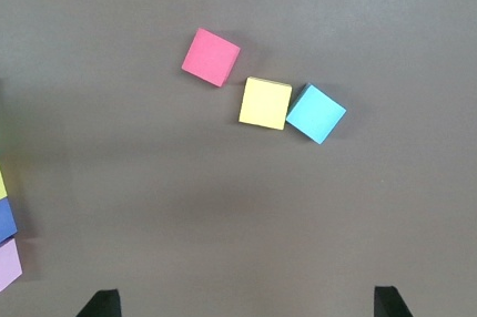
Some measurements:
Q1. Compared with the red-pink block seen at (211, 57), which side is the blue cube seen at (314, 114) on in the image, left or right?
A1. right

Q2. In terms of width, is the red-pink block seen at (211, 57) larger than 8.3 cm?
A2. No

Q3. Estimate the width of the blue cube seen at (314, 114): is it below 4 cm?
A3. No

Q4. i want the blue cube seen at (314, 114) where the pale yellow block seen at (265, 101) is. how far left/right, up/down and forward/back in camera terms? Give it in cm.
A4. 6.7 left, then 1.8 up, then 0.5 back

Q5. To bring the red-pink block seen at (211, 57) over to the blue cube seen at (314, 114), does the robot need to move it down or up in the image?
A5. down

